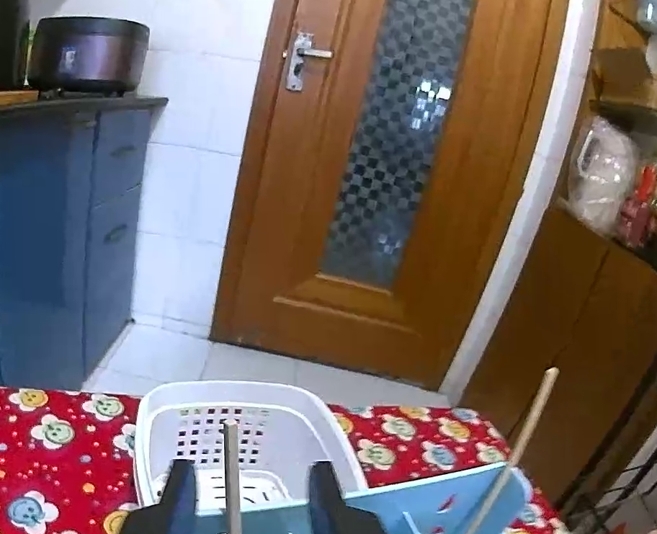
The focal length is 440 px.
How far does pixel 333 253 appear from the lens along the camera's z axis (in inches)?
56.08

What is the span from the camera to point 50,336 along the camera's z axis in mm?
836

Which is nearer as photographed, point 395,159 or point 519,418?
point 519,418

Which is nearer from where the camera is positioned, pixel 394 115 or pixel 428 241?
pixel 394 115

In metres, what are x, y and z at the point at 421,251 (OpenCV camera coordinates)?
(0.300, -0.055, 1.426)

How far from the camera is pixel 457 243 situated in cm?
141.8

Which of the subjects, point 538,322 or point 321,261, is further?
point 321,261

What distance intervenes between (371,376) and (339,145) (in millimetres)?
819

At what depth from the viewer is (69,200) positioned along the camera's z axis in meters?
0.822

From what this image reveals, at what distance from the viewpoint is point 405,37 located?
3.919 ft

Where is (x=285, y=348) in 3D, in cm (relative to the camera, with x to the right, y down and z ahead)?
(-14.8, 28.2, 152.0)

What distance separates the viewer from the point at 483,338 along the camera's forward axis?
1.491m

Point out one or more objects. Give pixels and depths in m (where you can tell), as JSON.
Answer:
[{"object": "white slotted basket", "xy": [237, 426]}, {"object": "wooden chopstick", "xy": [232, 528], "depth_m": 0.137}]

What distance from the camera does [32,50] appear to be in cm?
86.5

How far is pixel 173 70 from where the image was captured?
1205 mm

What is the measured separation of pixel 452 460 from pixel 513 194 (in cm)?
114.6

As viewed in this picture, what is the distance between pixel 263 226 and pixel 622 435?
1129mm

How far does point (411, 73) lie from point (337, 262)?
651 mm
